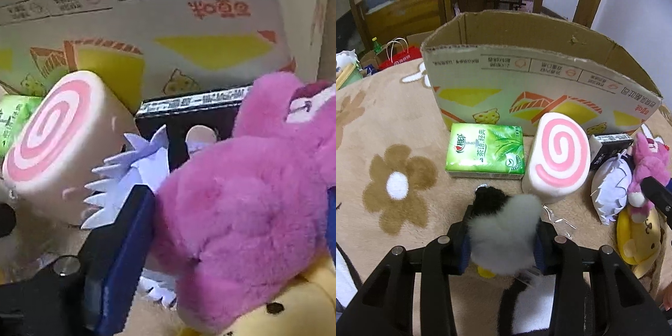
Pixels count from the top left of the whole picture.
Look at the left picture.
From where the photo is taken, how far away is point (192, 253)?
115 mm

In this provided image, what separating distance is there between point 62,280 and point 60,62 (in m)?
0.160

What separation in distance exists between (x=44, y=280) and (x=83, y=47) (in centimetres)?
14.1

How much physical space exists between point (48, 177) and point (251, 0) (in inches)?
4.85

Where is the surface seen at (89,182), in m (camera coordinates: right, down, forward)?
(-0.040, 0.008, 0.187)

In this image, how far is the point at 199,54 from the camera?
160mm

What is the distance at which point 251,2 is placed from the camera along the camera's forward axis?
0.407 feet

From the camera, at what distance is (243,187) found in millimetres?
111

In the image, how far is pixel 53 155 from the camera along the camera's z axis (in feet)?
0.585

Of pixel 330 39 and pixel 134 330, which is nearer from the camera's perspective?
pixel 134 330

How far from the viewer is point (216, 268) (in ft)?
0.367

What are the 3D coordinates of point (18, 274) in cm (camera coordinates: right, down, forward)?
(-9.5, 6.9, 21.5)

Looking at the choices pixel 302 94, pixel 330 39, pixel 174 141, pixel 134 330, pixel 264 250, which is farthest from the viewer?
pixel 330 39

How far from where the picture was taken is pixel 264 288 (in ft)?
0.363

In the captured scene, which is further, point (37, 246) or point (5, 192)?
point (37, 246)

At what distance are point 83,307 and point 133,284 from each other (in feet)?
0.066

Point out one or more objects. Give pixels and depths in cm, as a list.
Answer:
- pink furry plush bear (272, 182): 11.1 cm

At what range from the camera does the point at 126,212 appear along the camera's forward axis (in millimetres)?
107
